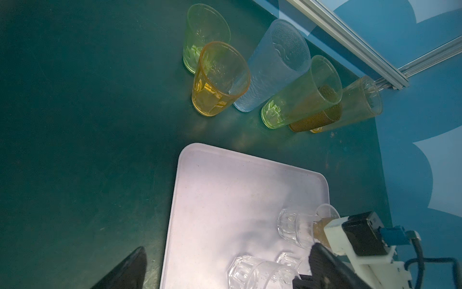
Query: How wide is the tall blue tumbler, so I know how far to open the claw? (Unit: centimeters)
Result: Approx. 7.6 centimeters.
